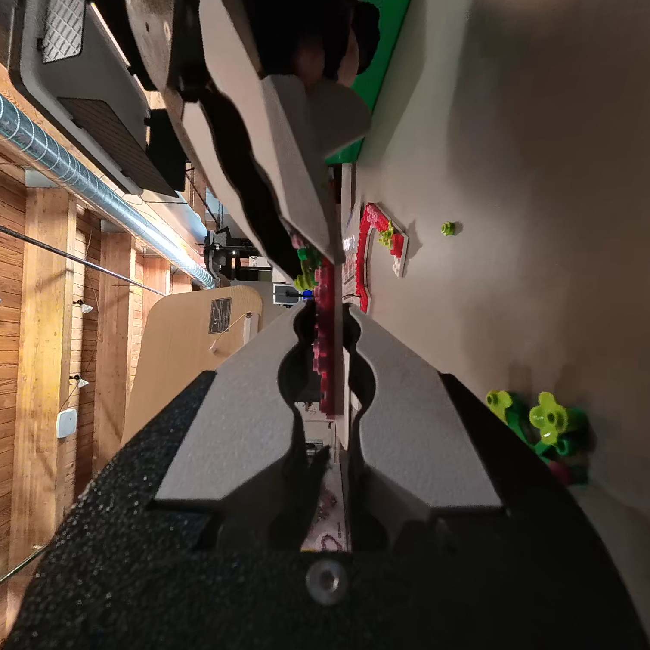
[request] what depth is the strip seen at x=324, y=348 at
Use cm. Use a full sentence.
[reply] The strip seen at x=324, y=348 is at a depth of 12.8 centimetres.
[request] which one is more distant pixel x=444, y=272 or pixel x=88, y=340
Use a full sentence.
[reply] Comparing how far pixel x=444, y=272 and pixel x=88, y=340 are from the camera, the farther is pixel x=88, y=340.
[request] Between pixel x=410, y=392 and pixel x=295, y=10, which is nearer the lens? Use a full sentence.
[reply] Of the two, pixel x=295, y=10 and pixel x=410, y=392, the one nearest the camera is pixel x=410, y=392.
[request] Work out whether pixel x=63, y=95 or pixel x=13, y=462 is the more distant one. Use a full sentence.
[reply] Of the two, pixel x=63, y=95 and pixel x=13, y=462, the farther is pixel x=13, y=462.
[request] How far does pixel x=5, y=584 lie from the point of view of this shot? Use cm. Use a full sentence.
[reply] The distance from the camera to pixel x=5, y=584 is 303.6 centimetres.
